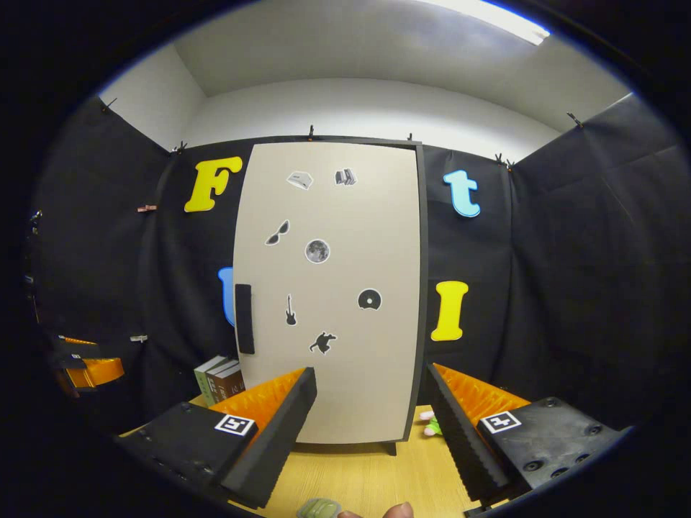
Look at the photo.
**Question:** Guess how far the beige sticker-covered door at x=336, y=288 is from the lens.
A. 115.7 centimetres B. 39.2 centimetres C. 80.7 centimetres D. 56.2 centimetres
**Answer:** B

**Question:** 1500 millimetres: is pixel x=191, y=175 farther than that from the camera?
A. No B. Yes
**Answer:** A

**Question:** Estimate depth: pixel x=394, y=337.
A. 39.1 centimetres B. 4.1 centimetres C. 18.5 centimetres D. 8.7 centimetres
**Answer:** A

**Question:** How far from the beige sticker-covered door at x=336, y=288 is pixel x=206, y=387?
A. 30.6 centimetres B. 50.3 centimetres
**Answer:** B

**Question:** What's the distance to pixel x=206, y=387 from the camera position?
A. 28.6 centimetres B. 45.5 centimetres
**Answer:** B

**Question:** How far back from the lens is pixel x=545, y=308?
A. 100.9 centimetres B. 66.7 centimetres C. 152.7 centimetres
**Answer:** B

